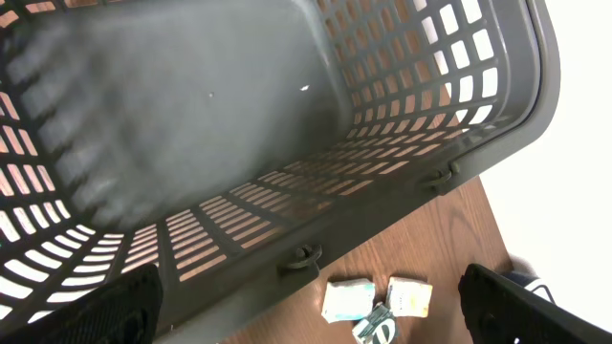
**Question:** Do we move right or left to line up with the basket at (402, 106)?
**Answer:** right

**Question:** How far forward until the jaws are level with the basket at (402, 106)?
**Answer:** 29.8cm

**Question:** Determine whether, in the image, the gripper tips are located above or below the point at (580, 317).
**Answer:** above

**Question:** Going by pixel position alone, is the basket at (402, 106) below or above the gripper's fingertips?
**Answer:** above

